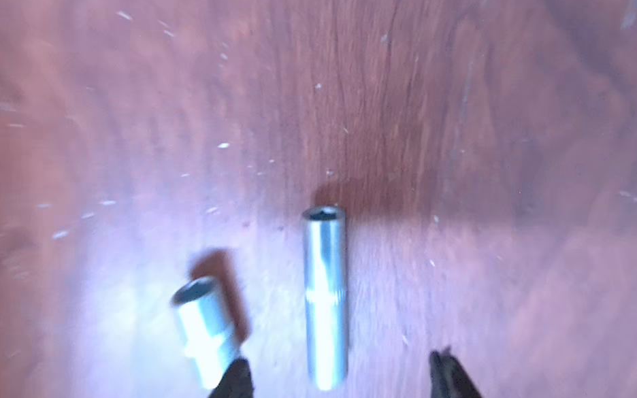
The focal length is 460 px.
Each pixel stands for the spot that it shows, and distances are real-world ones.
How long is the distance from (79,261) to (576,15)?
151 millimetres

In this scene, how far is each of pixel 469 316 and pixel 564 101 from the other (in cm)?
6.3

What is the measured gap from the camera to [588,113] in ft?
0.378

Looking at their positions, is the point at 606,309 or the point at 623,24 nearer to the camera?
the point at 623,24

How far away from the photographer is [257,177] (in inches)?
5.06

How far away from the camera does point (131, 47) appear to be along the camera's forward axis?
12.1 centimetres

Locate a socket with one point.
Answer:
[325,298]

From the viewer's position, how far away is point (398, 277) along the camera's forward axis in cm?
13.4

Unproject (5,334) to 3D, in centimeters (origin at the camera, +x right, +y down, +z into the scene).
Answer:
(-9.3, 3.6, 15.1)

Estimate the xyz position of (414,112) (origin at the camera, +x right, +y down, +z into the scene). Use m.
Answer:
(0.026, -0.022, 0.119)

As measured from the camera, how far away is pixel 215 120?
0.410 feet

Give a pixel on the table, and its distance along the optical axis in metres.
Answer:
[565, 79], 0.113 metres

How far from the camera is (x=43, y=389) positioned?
15.6cm

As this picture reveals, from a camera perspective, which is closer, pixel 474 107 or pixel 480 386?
pixel 474 107

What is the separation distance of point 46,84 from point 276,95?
0.062 meters

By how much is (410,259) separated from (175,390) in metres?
0.081

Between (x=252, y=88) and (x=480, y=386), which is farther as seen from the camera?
(x=480, y=386)

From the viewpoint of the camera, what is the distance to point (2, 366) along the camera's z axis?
155 millimetres

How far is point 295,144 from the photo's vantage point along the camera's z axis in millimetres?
125
